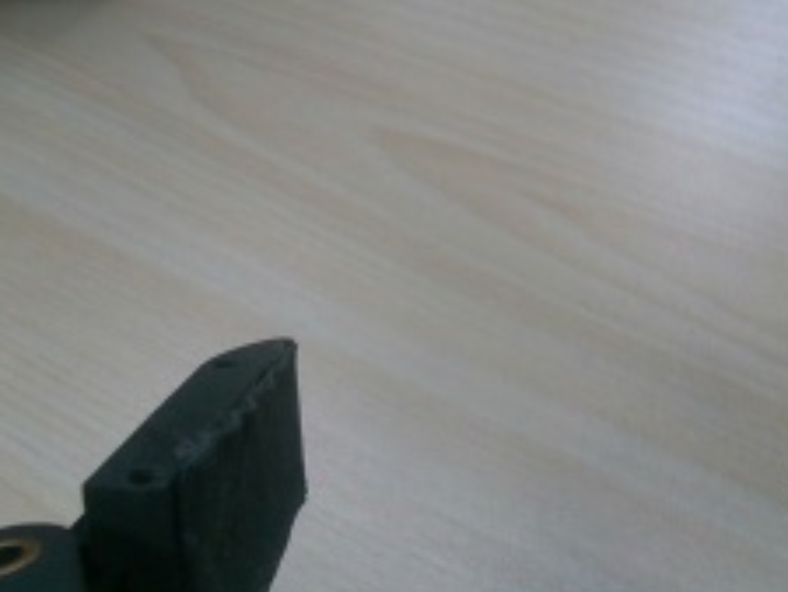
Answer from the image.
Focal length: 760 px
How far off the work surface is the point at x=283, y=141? It's 0.0 inches up.
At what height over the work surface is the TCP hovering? The drop is 1.6 inches.
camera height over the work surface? The camera is at 5.4 inches.
